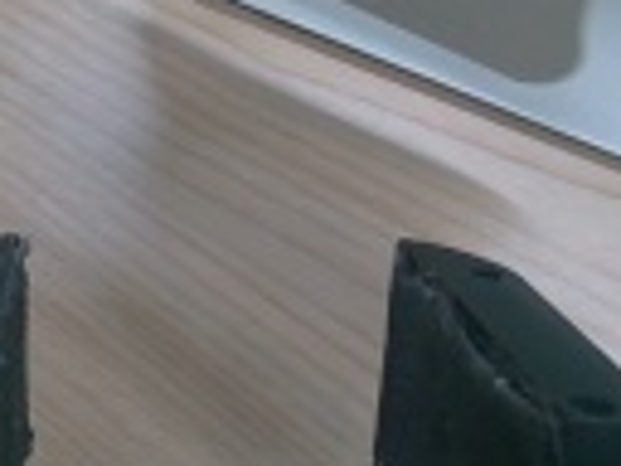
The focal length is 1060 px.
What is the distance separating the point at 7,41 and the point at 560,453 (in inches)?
5.36

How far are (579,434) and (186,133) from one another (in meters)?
0.111

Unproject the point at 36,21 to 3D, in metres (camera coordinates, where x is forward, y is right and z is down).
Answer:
(0.184, -0.049, -0.038)

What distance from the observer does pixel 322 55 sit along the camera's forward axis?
18.3 centimetres

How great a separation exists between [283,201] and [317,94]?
0.067ft

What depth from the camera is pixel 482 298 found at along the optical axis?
95 mm

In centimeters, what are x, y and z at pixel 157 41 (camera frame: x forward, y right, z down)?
(18.3, -2.7, -3.3)

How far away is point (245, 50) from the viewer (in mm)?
183

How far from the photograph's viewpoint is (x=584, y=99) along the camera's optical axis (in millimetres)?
180

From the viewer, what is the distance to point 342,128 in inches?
6.97

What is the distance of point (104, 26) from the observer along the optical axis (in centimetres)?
18.5

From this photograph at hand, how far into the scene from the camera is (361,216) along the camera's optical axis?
0.561ft

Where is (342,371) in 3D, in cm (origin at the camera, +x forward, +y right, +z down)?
(16.0, 0.4, 2.1)

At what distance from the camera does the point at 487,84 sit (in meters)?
0.180

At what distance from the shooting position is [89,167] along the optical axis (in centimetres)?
17.3
